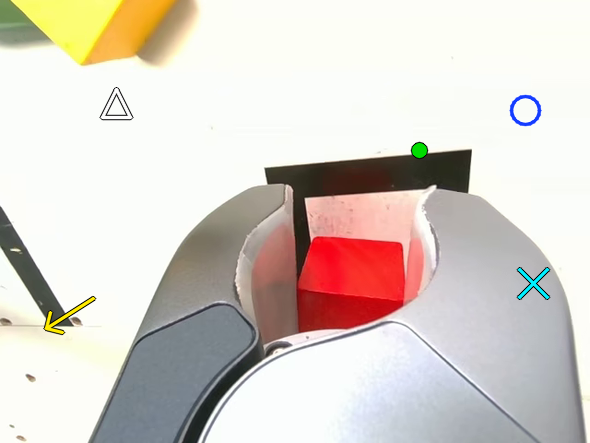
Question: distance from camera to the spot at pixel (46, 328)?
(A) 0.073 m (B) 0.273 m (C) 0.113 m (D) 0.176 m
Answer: B

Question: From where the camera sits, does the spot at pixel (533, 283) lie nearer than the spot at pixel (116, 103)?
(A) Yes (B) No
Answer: A

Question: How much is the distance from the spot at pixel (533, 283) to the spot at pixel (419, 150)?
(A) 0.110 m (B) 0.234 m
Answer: A

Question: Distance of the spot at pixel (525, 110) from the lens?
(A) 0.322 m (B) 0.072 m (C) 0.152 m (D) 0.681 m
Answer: C

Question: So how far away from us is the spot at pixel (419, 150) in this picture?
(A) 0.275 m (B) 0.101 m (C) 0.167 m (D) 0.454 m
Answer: C

